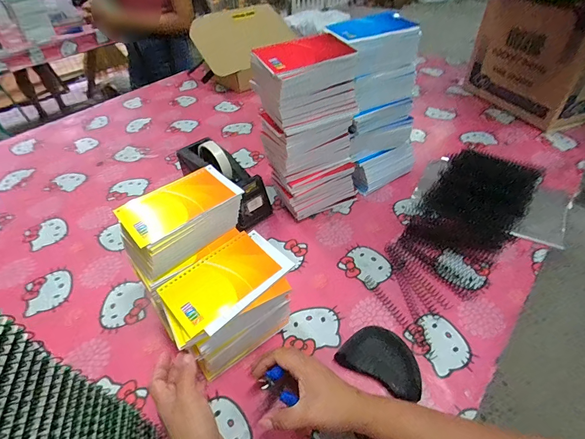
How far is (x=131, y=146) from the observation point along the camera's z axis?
85.3 cm

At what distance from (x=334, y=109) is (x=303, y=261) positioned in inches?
9.94

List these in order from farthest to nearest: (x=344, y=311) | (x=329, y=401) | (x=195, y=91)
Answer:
(x=195, y=91) → (x=344, y=311) → (x=329, y=401)

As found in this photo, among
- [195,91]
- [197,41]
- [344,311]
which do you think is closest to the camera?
[344,311]

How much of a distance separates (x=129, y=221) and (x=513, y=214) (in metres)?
0.611

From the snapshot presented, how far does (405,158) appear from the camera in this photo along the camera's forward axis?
68.2cm

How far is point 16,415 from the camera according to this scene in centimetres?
19.0

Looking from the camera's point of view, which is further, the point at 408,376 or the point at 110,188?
the point at 110,188

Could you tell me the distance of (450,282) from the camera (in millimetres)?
524

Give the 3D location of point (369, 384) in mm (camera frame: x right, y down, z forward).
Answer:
(97, 206, 421)

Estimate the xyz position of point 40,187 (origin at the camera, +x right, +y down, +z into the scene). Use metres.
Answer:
(-0.562, -0.070, 0.749)

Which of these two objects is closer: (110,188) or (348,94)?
(348,94)

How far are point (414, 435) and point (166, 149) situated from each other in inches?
30.42

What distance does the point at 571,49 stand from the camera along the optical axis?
27.35 inches

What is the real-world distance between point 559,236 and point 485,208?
12.2cm

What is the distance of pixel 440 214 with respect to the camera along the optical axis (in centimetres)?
60.8

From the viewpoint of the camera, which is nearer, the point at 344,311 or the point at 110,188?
the point at 344,311

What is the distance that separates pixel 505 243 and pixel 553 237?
8.3cm

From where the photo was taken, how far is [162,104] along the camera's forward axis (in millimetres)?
1029

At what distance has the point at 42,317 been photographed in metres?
0.509

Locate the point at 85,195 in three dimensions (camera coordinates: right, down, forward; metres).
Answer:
(-0.445, -0.052, 0.721)

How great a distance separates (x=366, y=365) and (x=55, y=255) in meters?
0.559

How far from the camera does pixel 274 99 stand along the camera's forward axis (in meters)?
0.474
